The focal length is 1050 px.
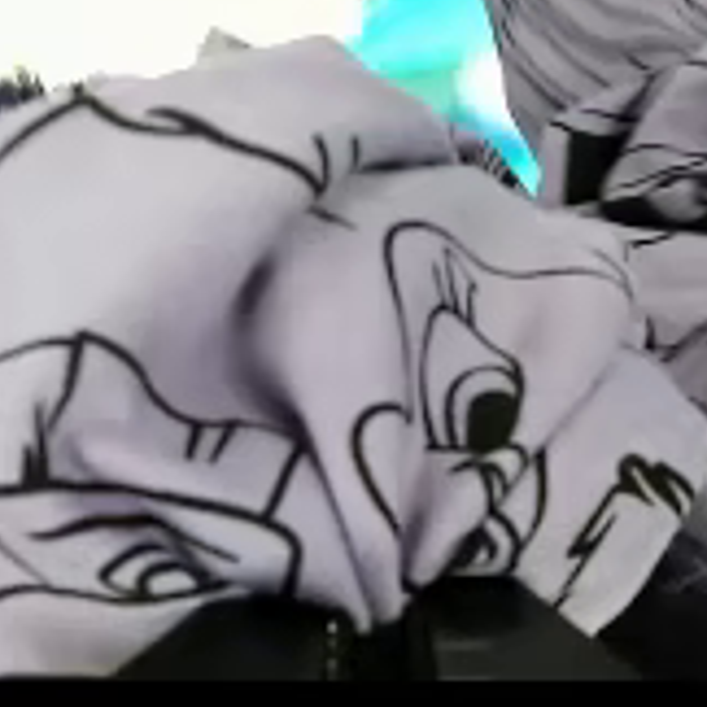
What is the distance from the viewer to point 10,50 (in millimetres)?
467

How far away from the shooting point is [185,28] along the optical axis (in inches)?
18.64

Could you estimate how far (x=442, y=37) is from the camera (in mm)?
475

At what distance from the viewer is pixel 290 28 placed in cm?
47.6

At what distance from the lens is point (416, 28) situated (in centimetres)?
47.6

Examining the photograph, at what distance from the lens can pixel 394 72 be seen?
47.2 cm
